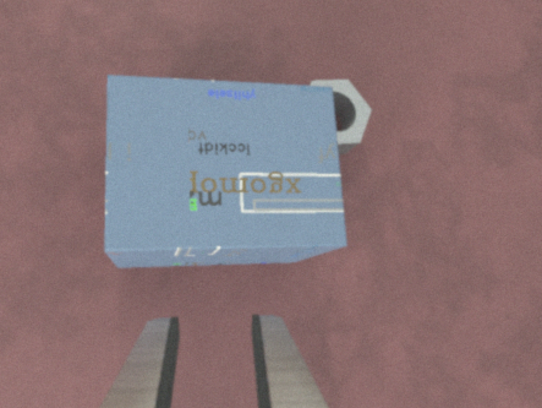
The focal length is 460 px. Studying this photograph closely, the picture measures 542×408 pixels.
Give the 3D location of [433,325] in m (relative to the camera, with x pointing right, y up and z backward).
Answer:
(0.094, -0.070, -0.270)

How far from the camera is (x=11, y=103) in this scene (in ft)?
0.775

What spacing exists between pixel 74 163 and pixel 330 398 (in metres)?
0.186

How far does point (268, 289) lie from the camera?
250 millimetres

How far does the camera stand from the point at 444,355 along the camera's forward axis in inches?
10.54

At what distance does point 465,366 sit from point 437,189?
105 millimetres

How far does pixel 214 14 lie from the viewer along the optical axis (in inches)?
10.96

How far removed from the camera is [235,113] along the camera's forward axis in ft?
0.616

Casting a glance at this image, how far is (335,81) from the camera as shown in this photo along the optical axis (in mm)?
265

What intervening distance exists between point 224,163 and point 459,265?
175 millimetres

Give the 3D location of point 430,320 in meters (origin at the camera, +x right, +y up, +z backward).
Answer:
(0.092, -0.067, -0.270)

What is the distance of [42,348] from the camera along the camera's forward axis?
21.5 cm

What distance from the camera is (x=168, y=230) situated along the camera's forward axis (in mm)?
170
